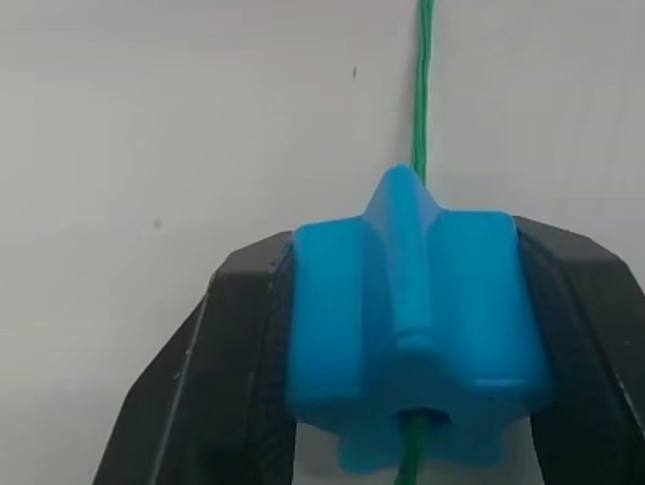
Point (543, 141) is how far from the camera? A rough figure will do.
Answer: Approx. 124 mm.
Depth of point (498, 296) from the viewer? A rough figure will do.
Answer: Approx. 79 mm.
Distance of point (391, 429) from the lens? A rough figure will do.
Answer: Approx. 89 mm.
